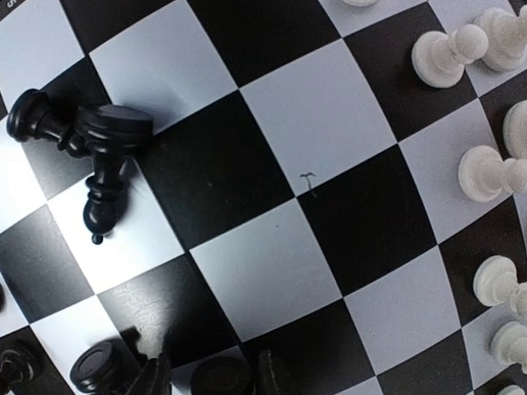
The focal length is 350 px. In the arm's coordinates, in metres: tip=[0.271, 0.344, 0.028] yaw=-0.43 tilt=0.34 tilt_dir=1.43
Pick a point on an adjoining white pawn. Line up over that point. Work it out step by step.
Adjoining white pawn: at (440, 54)
Spot straight below the gripper: (213, 373)
Gap right in the picture ≈ 0.060 m
Gap up in the picture ≈ 0.090 m
Picture right, in the arm's axes = (cos(yaw), sin(yaw)) = (cos(-0.43), sin(-0.43)) = (0.909, -0.417)
Picture up, in the arm's axes = (-sin(yaw), cos(yaw)) = (0.417, 0.909)
Move = gap right * picture right + gap up * picture up = 0.060 * (0.909, -0.417) + 0.090 * (0.417, 0.909) = (0.092, 0.057) m
Target = tip + move = (0.271, 0.344) + (0.092, 0.057) = (0.363, 0.401) m
Distance to move = sqrt(0.092^2 + 0.057^2) = 0.108 m
Lined up to begin with (within 0.02 m)? 0.108 >= 0.02, so no
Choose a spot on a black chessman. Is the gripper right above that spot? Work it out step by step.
Black chessman: at (104, 133)
Spot straight below the gripper: (213, 373)
Gap right in the picture ≈ -0.021 m
Gap up in the picture ≈ 0.068 m
Picture right, in the arm's axes = (cos(yaw), sin(yaw)) = (cos(-0.43), sin(-0.43)) = (0.909, -0.417)
Picture up, in the arm's axes = (-sin(yaw), cos(yaw)) = (0.417, 0.909)
Move = gap right * picture right + gap up * picture up = -0.021 * (0.909, -0.417) + 0.068 * (0.417, 0.909) = (0.009, 0.071) m
Target = tip + move = (0.271, 0.344) + (0.009, 0.071) = (0.280, 0.415) m
Distance to move = sqrt(0.009^2 + 0.071^2) = 0.072 m
Lined up (within 0.02 m)? 0.072 >= 0.02, so no
